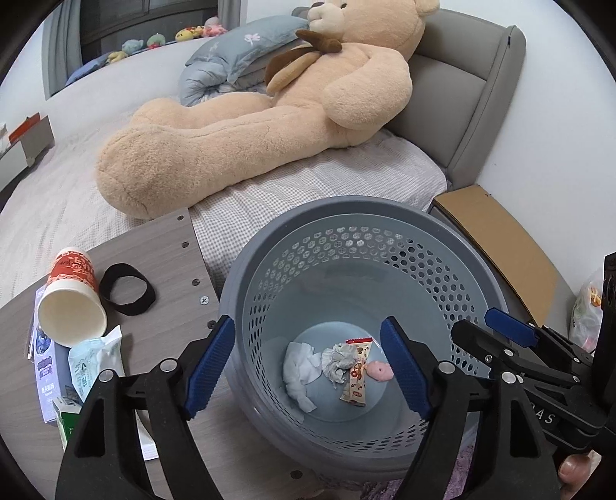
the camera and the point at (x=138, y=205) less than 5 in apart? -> No
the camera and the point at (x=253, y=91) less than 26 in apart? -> No
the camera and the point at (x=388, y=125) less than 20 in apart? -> No
